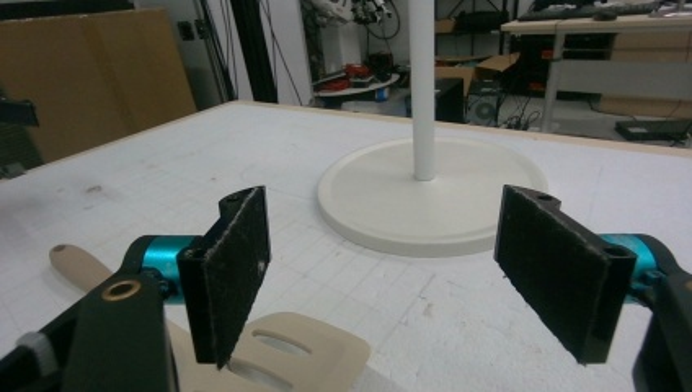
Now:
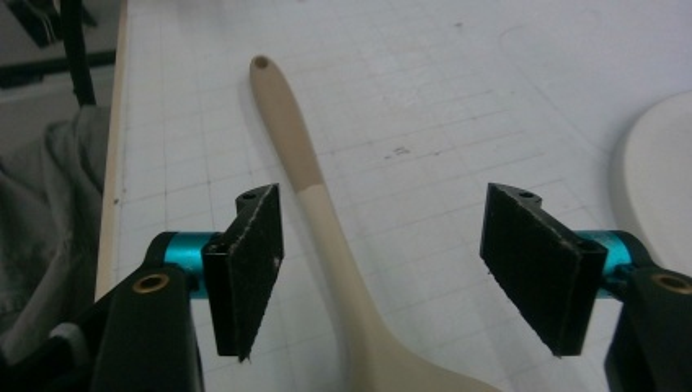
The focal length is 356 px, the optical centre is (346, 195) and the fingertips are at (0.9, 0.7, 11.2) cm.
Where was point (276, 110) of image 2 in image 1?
[80, 267]
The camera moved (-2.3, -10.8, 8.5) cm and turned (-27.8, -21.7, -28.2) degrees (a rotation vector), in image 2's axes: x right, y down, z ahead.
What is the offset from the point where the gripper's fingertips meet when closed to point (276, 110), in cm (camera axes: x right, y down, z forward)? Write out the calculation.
Same point in image 1: (80, 267)
Lens distortion: small
Without the rotation = (80, 267) rotated by (27.8, 21.7, 28.2) degrees = (272, 4)
Shift in y = 4 - 110 = -106 px
Pixels from centre = 4 - 195 = -191 px
Depth = (focal length * move down - pixels from centre * move ahead) / shift = (356 * (-10.8) - (-191) * 8.5) / (-106) = (-3844.8 - (-1623.5)) / (-106) = -2221.3 / (-106) = 21.0 cm
Right of the camera = (x - centre x) * depth / focal length = (276 - 346) * 21.0 / 356 = -4.1 cm
Down from the camera = (y - centre y) * depth / focal length = (110 - 195) * 21.0 / 356 = -5.0 cm
From the fingertips = (right, down, depth) - fingertips = (-4.1, -5.0, 21.0) - (0.9, 0.7, 11.2) = (-5.0, -5.7, 9.8) cm
Between the fingers? no
